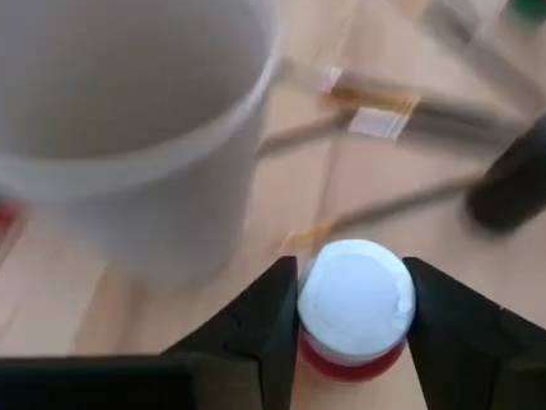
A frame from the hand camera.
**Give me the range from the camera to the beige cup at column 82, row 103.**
Somewhere near 6.0 inches.

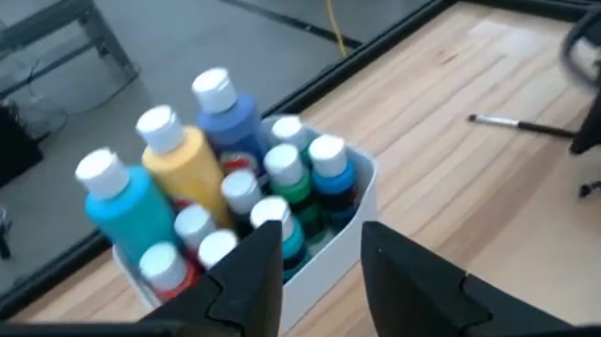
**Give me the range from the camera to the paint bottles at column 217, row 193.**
Somewhere near 13.1 inches.

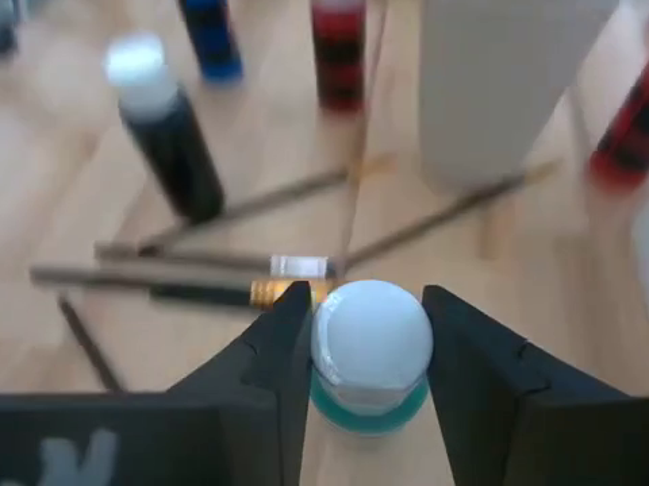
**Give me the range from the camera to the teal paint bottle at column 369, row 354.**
Somewhere near 3.6 inches.

